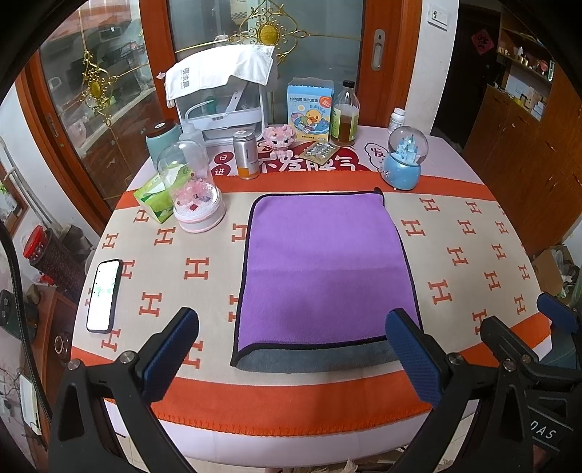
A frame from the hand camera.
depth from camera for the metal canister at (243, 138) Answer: 42.6 centimeters
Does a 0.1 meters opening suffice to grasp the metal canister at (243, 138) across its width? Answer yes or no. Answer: Yes
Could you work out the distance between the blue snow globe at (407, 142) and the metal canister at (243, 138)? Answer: 36.2 centimeters
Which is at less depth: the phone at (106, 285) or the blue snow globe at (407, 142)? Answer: The phone
